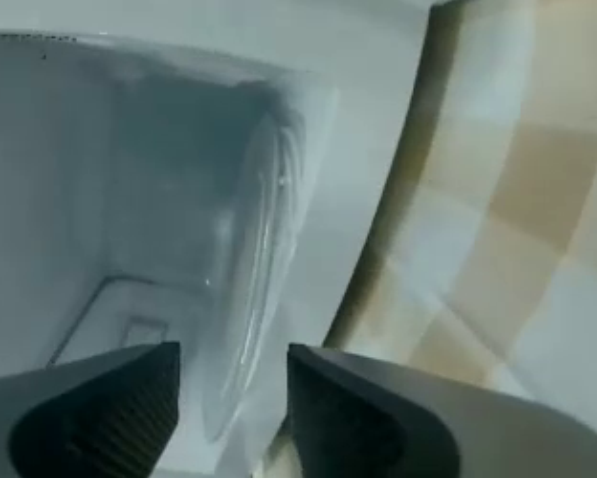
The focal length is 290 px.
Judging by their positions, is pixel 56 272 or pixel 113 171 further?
pixel 113 171

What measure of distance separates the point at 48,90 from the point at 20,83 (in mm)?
36

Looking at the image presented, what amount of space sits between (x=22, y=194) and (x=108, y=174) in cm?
14.3

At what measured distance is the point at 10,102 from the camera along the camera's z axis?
127 millimetres

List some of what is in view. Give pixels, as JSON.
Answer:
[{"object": "clear glass turntable plate", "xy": [259, 238]}]

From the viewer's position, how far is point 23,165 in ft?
0.526

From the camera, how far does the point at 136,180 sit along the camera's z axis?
0.321 meters

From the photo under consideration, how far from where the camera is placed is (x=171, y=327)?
0.343 metres

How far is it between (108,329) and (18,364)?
0.121 metres

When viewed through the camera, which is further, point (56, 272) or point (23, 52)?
point (56, 272)

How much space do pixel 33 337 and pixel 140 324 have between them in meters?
0.138

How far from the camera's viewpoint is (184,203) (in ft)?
1.161

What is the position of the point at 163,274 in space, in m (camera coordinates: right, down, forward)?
(-0.192, 0.055, 0.386)

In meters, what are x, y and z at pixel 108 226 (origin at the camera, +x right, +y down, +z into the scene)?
(-0.248, -0.012, 0.327)

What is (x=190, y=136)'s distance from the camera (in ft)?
1.043

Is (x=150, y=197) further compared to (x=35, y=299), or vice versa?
(x=150, y=197)

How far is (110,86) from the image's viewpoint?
253mm

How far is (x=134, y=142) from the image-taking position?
0.984 feet
